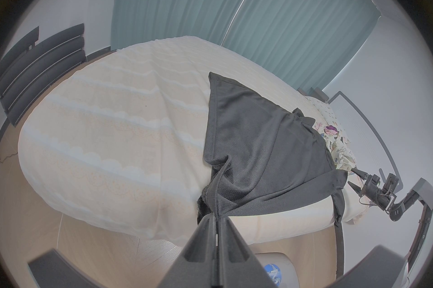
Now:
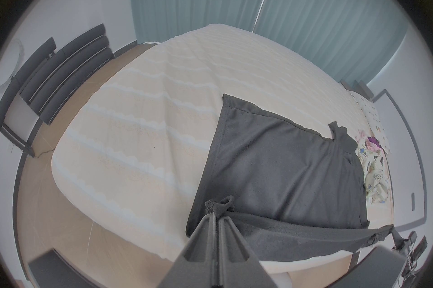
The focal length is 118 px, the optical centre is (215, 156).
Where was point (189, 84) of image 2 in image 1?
[174, 70]
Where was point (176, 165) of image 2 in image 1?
[170, 119]
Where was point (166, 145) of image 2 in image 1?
[159, 104]
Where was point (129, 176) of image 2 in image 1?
[116, 127]
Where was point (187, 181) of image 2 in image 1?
[182, 132]
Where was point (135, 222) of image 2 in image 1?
[118, 176]
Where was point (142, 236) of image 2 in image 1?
[127, 196]
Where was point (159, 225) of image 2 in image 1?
[153, 176]
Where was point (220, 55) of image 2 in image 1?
[197, 57]
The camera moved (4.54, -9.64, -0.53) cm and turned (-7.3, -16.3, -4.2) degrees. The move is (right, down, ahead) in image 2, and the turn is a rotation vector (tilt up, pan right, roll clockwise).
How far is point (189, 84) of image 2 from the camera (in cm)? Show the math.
Same point in image 1: (174, 70)
Lens distortion: too large to triangulate
Depth: about 25.9 cm
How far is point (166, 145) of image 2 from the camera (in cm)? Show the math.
Same point in image 1: (159, 104)
Lens distortion: too large to triangulate
Depth: about 18.7 cm
